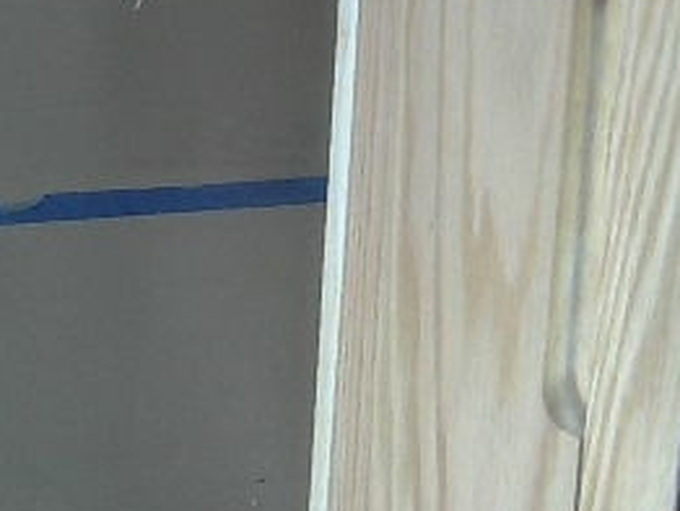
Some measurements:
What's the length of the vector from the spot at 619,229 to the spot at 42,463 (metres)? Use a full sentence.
As the crow flies, the spot at 619,229 to the spot at 42,463 is 0.222 metres.
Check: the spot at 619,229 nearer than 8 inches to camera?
nope
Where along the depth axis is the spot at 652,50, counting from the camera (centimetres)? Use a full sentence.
The spot at 652,50 is at a depth of 28.7 centimetres.
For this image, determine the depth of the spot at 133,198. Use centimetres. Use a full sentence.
The spot at 133,198 is at a depth of 41.8 centimetres.
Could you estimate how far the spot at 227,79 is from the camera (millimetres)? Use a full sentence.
Relative to the camera, the spot at 227,79 sits at a depth of 426 millimetres.
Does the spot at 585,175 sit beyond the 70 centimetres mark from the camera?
nope
